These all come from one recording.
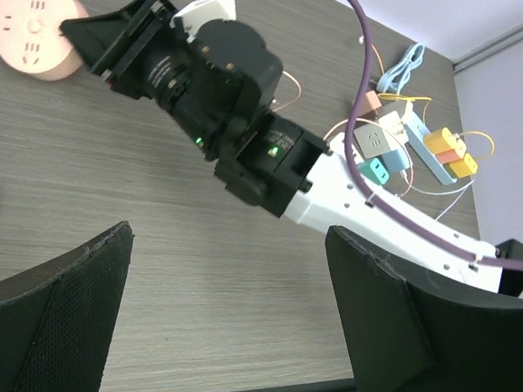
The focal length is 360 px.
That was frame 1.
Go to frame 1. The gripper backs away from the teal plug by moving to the left.
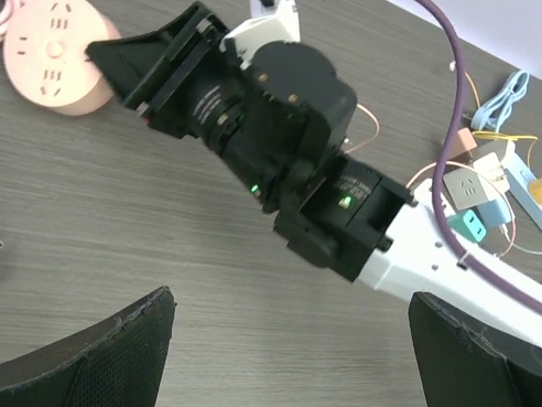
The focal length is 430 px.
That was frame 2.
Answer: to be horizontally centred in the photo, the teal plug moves left.
